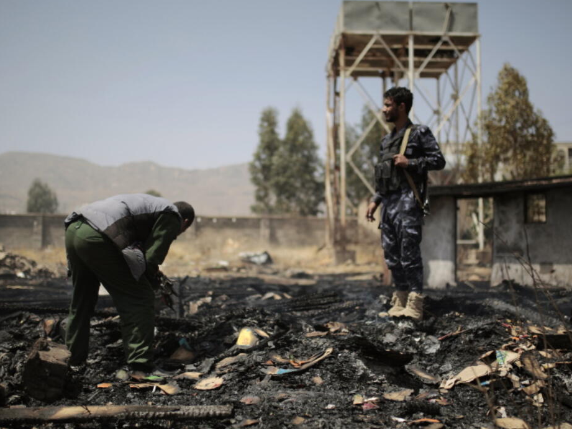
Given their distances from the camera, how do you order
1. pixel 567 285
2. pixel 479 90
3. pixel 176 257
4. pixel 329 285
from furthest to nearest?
pixel 176 257 > pixel 479 90 > pixel 329 285 > pixel 567 285

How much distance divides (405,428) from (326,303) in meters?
3.28

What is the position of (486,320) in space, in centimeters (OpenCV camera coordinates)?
(184, 97, 417)

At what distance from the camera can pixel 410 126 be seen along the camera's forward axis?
4.51m

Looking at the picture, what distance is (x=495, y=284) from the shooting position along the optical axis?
31.6 feet

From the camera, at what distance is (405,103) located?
4436 millimetres

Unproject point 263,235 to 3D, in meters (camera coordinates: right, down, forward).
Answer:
(-1.04, 0.99, 21.34)

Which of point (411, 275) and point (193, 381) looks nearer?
point (193, 381)

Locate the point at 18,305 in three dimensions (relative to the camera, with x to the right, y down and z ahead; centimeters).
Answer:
(-290, 99, 497)

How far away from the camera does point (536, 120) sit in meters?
14.3

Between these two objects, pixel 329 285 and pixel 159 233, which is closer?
pixel 159 233

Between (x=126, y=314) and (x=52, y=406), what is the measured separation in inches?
33.7

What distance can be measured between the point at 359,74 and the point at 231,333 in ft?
48.9

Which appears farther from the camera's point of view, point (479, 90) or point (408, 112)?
point (479, 90)

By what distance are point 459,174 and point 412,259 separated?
38.5 ft

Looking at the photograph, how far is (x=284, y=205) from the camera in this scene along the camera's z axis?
1282 inches

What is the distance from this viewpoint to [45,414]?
2633 mm

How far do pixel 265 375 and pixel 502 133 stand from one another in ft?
44.8

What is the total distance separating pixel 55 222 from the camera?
20.4 m

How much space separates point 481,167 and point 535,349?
12669 mm

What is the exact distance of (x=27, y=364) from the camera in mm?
2885

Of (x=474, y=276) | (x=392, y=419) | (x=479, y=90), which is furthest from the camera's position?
(x=479, y=90)

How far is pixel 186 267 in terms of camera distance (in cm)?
1690
